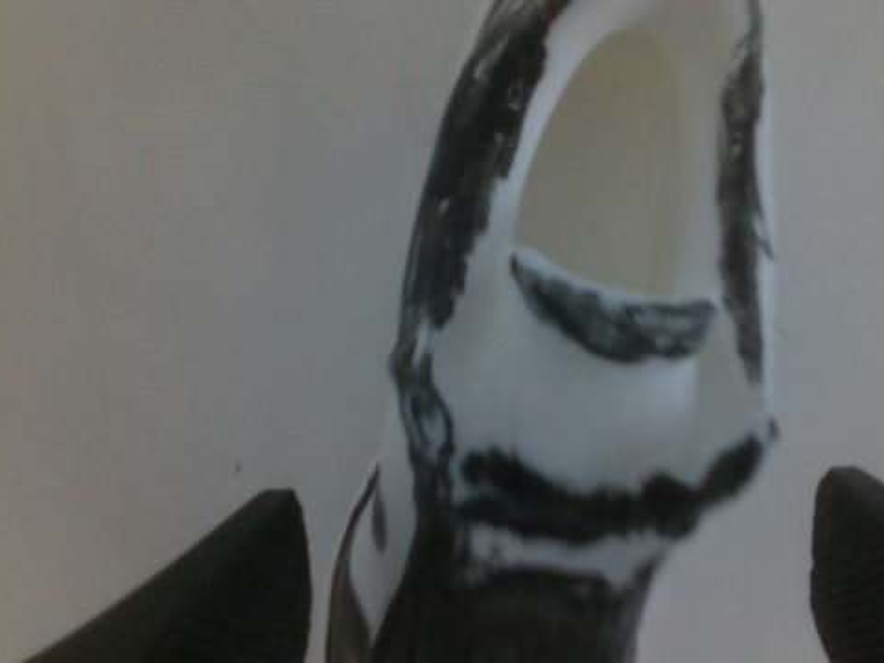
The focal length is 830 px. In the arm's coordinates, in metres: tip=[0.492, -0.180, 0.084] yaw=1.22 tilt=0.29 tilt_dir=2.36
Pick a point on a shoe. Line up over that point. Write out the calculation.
Shoe: at (575, 369)
Where the gripper would land: (565, 549)
Error right in the image: about 0.002 m
Error up in the image: about 0.025 m
Image right, in the arm's axes = (cos(yaw), sin(yaw)) = (cos(1.22), sin(1.22)) = (0.344, 0.939)
Image up, in the arm's axes = (-sin(yaw), cos(yaw)) = (-0.939, 0.344)
Move = error right * image right + error up * image up = 0.002 * (0.344, 0.939) + 0.025 * (-0.939, 0.344) = (-0.023, 0.010) m
Target = tip + move = (0.492, -0.180) + (-0.023, 0.010) = (0.469, -0.170) m
Length of the move = sqrt((-0.023)^2 + 0.010^2) = 0.025 m
Lined up to begin with (within 0.02 m)? 0.025 >= 0.02, so no
